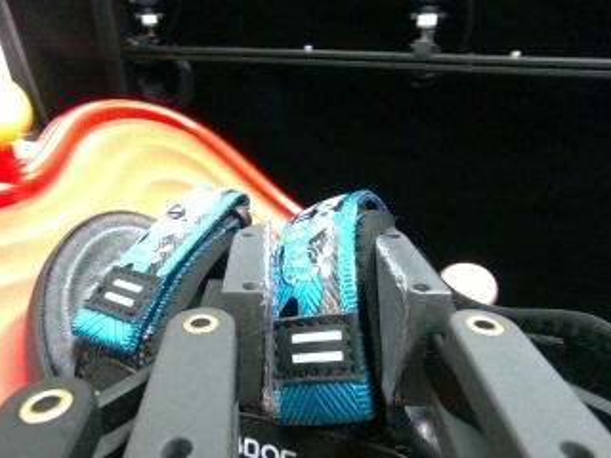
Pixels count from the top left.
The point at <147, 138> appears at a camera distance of 259 mm.
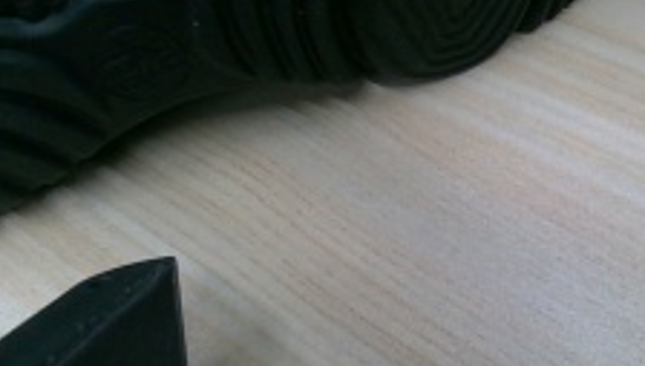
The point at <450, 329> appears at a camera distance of 98 mm.
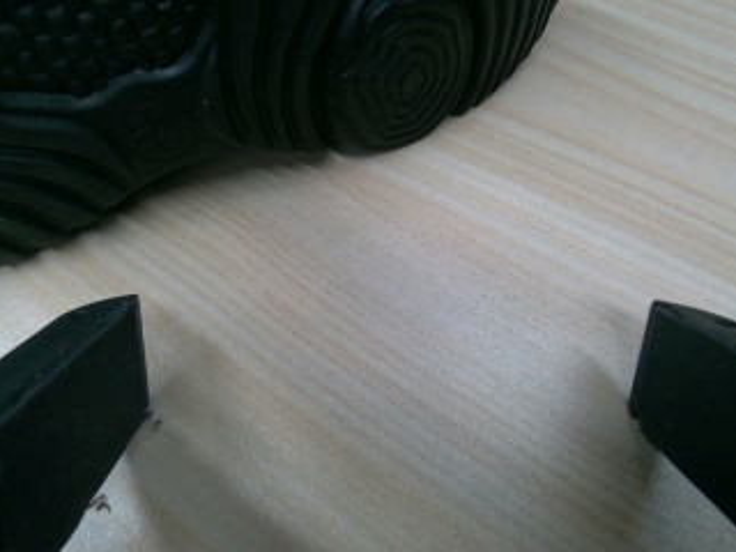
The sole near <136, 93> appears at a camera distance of 84 mm.
